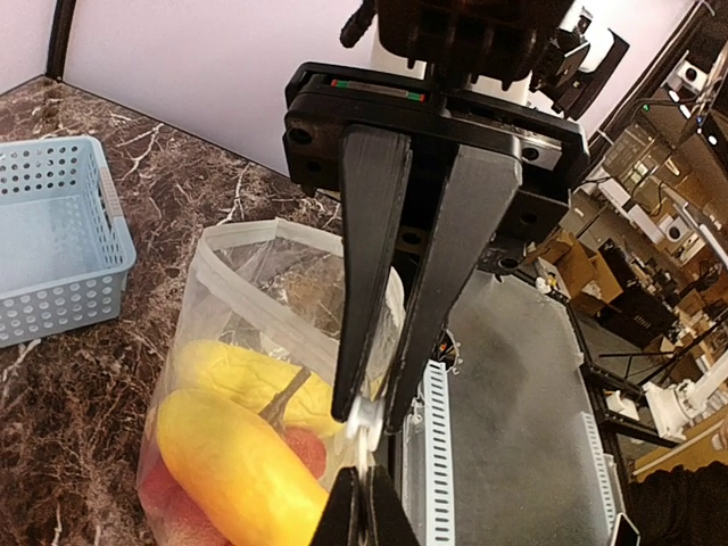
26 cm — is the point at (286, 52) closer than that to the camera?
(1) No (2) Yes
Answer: (1)
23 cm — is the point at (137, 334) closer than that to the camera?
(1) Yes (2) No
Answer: (2)
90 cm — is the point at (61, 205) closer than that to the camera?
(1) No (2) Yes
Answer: (2)
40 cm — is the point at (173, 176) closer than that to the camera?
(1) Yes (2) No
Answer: (2)
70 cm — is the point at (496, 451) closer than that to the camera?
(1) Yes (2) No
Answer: (1)
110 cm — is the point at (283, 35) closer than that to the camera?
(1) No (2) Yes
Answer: (2)
